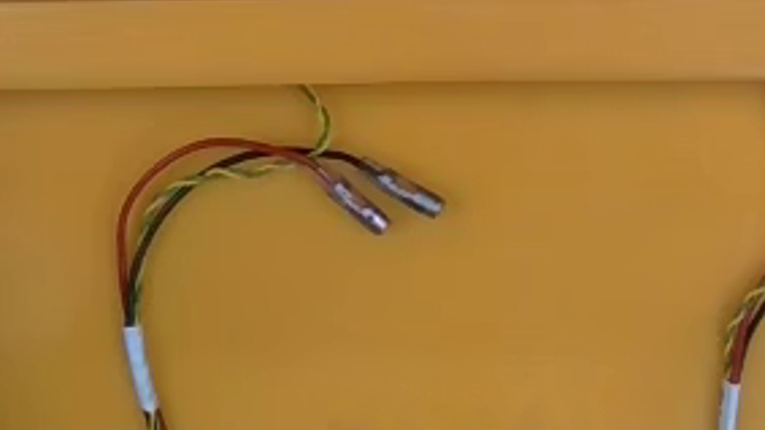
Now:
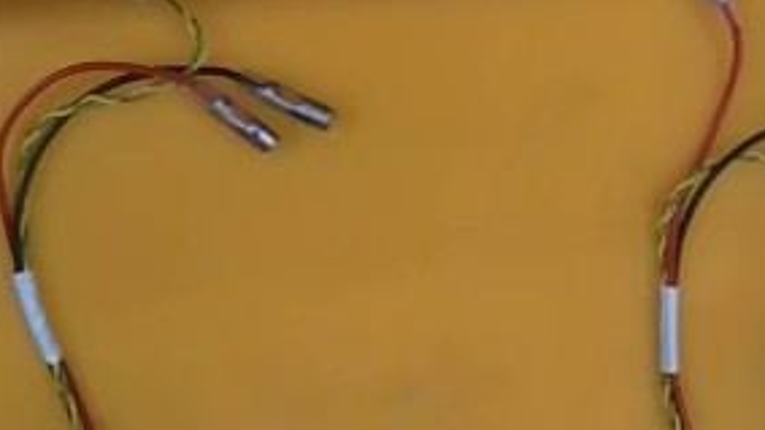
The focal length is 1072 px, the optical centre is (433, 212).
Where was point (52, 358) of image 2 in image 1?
[150, 407]
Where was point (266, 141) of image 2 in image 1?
[378, 225]
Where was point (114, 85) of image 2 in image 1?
[240, 160]
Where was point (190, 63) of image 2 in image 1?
[315, 147]
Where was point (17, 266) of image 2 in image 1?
[128, 320]
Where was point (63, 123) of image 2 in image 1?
[187, 192]
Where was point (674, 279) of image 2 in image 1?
[737, 377]
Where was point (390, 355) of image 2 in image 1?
[468, 427]
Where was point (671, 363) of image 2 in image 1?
out of view
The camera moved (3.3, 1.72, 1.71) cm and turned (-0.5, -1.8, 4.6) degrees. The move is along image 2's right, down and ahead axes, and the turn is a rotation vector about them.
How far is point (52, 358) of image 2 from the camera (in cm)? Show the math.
In image 1: (150, 407)
Lens distortion: small
With the camera's turn undone = (150, 407) rotated by (0.5, 1.8, -4.6) degrees = (202, 416)
Shift in x = 202 - 52 = 150 px
Pixels from centre = 202 - 433 = -231 px
Depth = (focal length * move right - pixels from centre * move ahead) / shift = (1072 * 3.3 - (-231) * 1.71) / 150 = (3537.6 - (-395.01)) / 150 = 3932.61 / 150 = 26.2 cm
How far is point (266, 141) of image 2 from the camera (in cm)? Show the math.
In image 1: (378, 225)
Lens distortion: small
With the camera's turn undone = (378, 225) rotated by (0.5, 1.8, -4.6) degrees = (413, 219)
Shift in x = 413 - 266 = 147 px
Pixels from centre = 413 - 433 = -20 px
Depth = (focal length * move right - pixels from centre * move ahead) / shift = (1072 * 3.3 - (-20) * 1.71) / 147 = (3537.6 - (-34.2)) / 147 = 3571.8 / 147 = 24.3 cm
